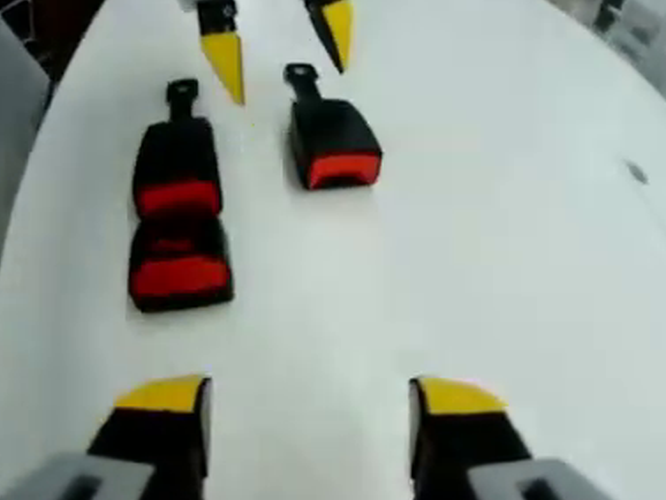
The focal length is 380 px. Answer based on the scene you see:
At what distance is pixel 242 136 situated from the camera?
25.4cm

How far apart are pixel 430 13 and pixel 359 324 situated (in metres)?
0.517

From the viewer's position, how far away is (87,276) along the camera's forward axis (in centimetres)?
17.4

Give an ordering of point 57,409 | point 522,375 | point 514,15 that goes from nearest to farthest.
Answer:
point 57,409 < point 522,375 < point 514,15

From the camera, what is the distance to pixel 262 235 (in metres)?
0.211

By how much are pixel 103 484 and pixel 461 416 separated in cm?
8.3

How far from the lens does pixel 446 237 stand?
235 mm

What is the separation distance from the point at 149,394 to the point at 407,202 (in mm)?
199

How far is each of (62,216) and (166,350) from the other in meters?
0.116

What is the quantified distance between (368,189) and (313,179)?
0.041 metres

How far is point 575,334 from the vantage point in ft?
0.692

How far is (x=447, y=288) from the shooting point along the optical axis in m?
0.214

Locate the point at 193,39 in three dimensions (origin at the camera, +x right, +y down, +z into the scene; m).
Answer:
(-0.144, -0.221, 0.328)

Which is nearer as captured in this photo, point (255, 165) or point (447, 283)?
point (447, 283)

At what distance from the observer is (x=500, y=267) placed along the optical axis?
0.754ft

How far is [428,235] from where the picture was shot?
0.764 ft

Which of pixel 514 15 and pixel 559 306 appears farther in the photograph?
pixel 514 15

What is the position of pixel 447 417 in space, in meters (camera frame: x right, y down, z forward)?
(0.030, 0.043, 0.085)

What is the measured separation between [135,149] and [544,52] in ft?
2.131

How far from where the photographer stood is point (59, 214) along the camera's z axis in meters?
0.190

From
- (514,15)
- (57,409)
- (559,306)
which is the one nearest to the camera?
(57,409)

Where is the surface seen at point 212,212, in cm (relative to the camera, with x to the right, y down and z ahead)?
(-6.4, -2.0, 19.3)

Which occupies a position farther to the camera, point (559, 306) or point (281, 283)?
point (559, 306)
